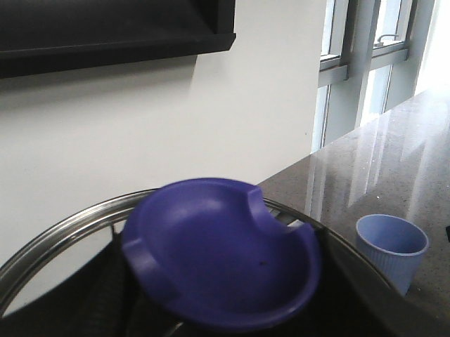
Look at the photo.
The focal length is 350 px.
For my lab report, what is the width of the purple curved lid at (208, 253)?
5.4 centimeters
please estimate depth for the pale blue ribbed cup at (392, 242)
45.7 centimeters
